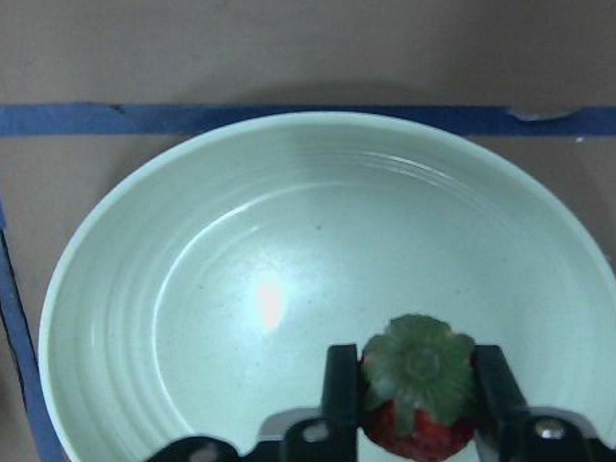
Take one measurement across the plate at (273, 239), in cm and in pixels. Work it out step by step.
Real size ≈ 18.3 cm
Edge pixels: (42, 315), (609, 264)
Apparent size = √((609 − 42)² + (315 − 264)²) = 569 px
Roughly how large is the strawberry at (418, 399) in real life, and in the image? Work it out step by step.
Real size ≈ 3.3 cm
Edge pixels: (418, 314), (418, 461)
Apparent size = 461 − 314 = 147 px
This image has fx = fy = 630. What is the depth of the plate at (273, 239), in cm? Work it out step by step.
Depth = focal length × real size ÷ apparent size = 630 × 18.3 ÷ 569 = 20.3 cm
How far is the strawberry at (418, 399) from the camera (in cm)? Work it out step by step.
Depth = focal length × real size ÷ apparent size = 630 × 3.3 ÷ 147 = 14.1 cm
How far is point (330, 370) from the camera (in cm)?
14.0
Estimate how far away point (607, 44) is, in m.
0.197
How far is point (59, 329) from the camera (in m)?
0.209
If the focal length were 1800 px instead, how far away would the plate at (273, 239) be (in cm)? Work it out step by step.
Depth = focal length × real size ÷ apparent size = 1800 × 18.3 ÷ 569 = 57.9 cm
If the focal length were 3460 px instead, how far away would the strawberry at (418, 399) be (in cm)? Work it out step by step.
Depth = focal length × real size ÷ apparent size = 3460 × 3.3 ÷ 147 = 77.7 cm
